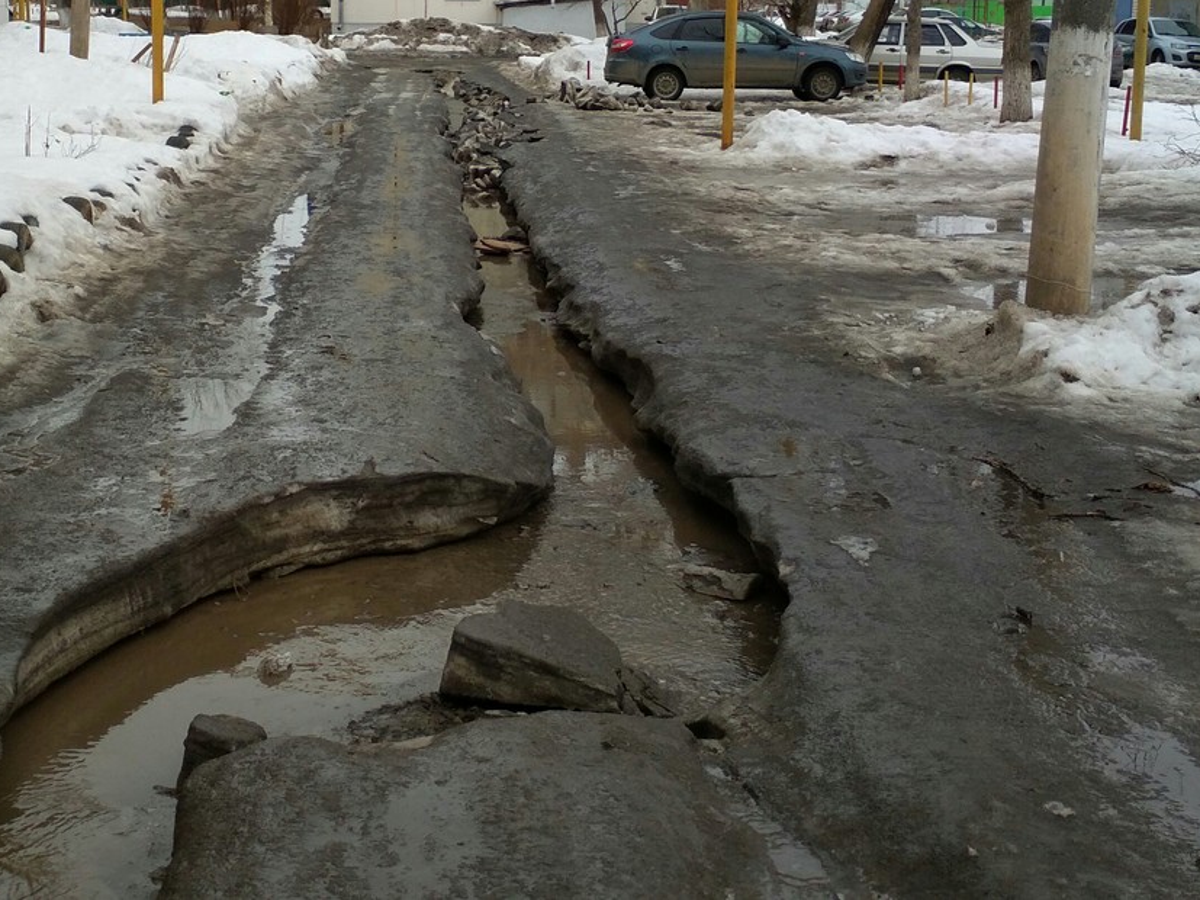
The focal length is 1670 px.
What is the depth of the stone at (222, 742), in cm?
423.8
